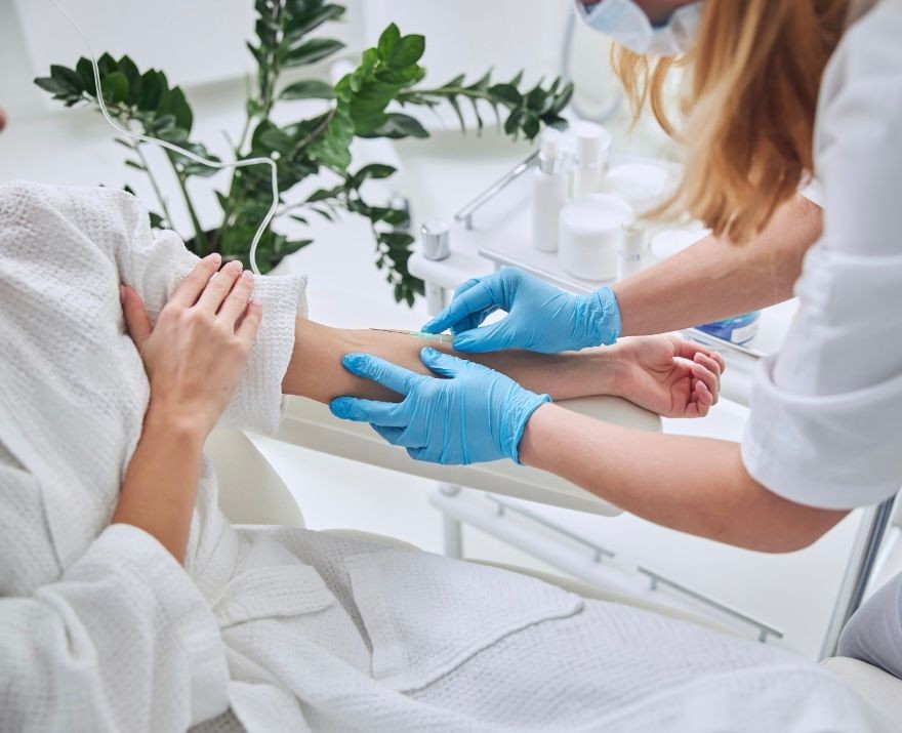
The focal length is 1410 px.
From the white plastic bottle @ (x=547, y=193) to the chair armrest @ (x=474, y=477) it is 0.37 m.
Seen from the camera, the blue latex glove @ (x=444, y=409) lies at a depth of 1.26 m.
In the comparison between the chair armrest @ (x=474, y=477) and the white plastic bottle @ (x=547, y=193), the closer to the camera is the chair armrest.
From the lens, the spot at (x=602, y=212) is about 1.53 m away.
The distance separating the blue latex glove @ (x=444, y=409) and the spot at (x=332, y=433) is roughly 0.13 m.
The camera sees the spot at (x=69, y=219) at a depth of 1.18 m.
